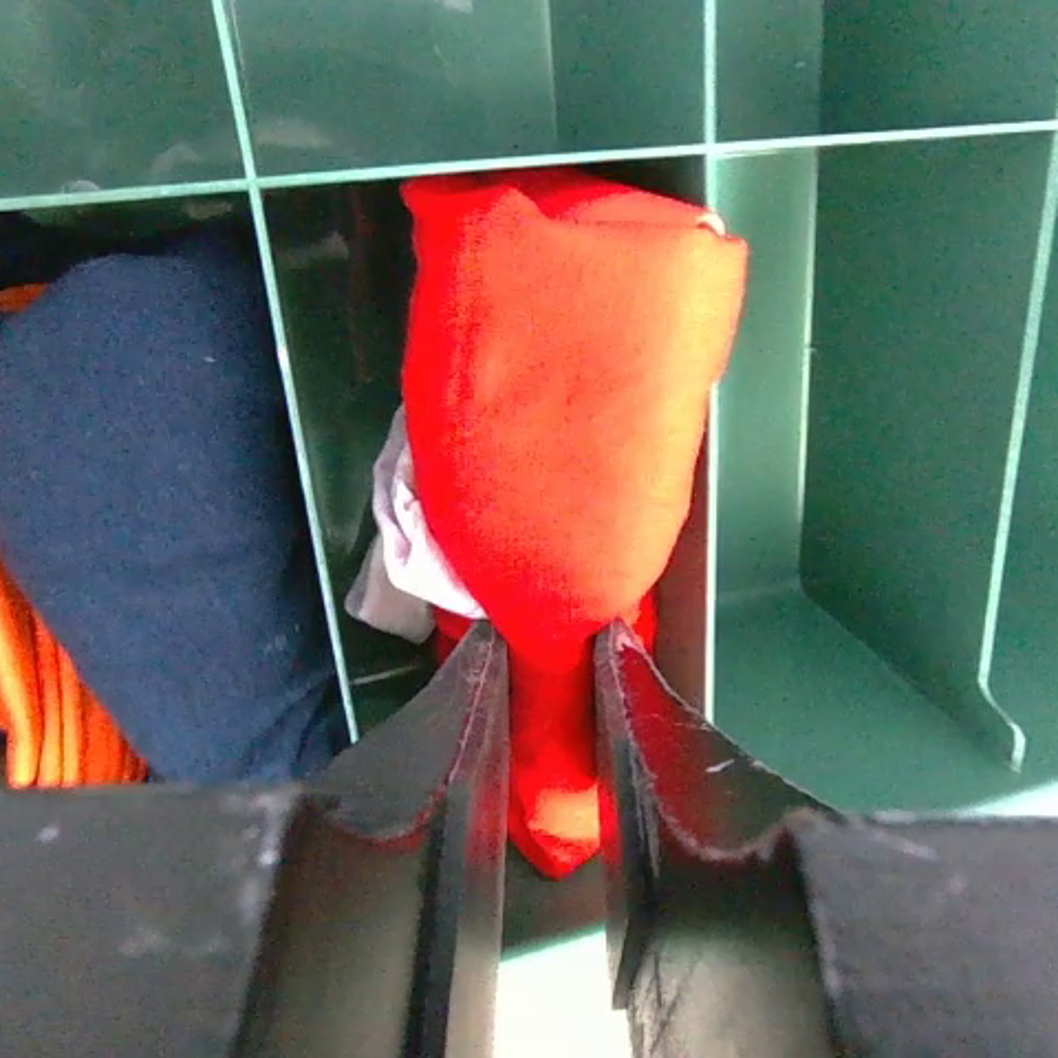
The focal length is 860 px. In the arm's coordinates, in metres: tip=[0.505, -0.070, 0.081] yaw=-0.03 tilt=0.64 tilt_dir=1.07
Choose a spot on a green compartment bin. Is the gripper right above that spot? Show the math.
Green compartment bin: pixel (948, 589)
Spot straight below the gripper: (479, 547)
Error right in the image ≈ 0.082 m
Error up in the image ≈ -0.001 m
Image right, in the arm's axes = (cos(yaw), sin(yaw)) = (cos(-0.03), sin(-0.03)) = (1.000, -0.030)
Image up, in the arm's axes = (-sin(yaw), cos(yaw)) = (0.030, 1.000)
Move = error right × image right + error up × image up = 0.082 × (1.000, -0.030) + (-0.001) × (0.030, 1.000) = (0.082, -0.003) m
Goal = tip + move = (0.505, -0.070) + (0.082, -0.003) = (0.587, -0.073) m
Length of the move = √(0.082² + (-0.003)²) = 0.082 m
Lined up (within 0.02 m)? 0.082 ≥ 0.02, so no
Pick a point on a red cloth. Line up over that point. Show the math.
Red cloth: pixel (576, 298)
Spot straight below the gripper: (479, 547)
Error right in the image ≈ -0.007 m, after correcting for the viewing angle (in raw pixels, the point is right of the landing spot)
Error up in the image ≈ 0.058 m
Image right, in the arm's axes = (cos(yaw), sin(yaw)) = (cos(-0.03), sin(-0.03)) = (1.000, -0.030)
Image up, in the arm's axes = (-sin(yaw), cos(yaw)) = (0.030, 1.000)
Move = error right × image right + error up × image up = -0.007 × (1.000, -0.030) + 0.058 × (0.030, 1.000) = (-0.005, 0.058) m
Goal = tip + move = (0.505, -0.070) + (-0.005, 0.058) = (0.500, -0.012) m
Length of the move = √((-0.005)² + 0.058²) = 0.058 m
Lined up already (within 0.02 m)? 0.058 ≥ 0.02, so no
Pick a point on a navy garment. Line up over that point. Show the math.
Navy garment: pixel (111, 417)
Spot straight below the gripper: (479, 547)
Error right in the image ≈ -0.062 m
Error up in the image ≈ 0.044 m
Image right, in the arm's axes = (cos(yaw), sin(yaw)) = (cos(-0.03), sin(-0.03)) = (1.000, -0.030)
Image up, in the arm's axes = (-sin(yaw), cos(yaw)) = (0.030, 1.000)
Move = error right × image right + error up × image up = -0.062 × (1.000, -0.030) + 0.044 × (0.030, 1.000) = (-0.061, 0.046) m
Goal = tip + move = (0.505, -0.070) + (-0.061, 0.046) = (0.444, -0.024) m
Length of the move = √((-0.061)² + 0.046²) = 0.076 m
Lined up already (within 0.02 m)? 0.076 ≥ 0.02, so no
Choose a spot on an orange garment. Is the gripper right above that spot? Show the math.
Orange garment: pixel (14, 671)
Spot straight below the gripper: (479, 547)
Error right in the image ≈ -0.084 m
Error up in the image ≈ 0.003 m
Image right, in the arm's axes = (cos(yaw), sin(yaw)) = (cos(-0.03), sin(-0.03)) = (1.000, -0.030)
Image up, in the arm's axes = (-sin(yaw), cos(yaw)) = (0.030, 1.000)
Move = error right × image right + error up × image up = -0.084 × (1.000, -0.030) + 0.003 × (0.030, 1.000) = (-0.084, 0.006) m
Goal = tip + move = (0.505, -0.070) + (-0.084, 0.006) = (0.421, -0.064) m
Length of the move = √((-0.084)² + 0.006²) = 0.084 m
Lined up (within 0.02 m)? 0.084 ≥ 0.02, so no
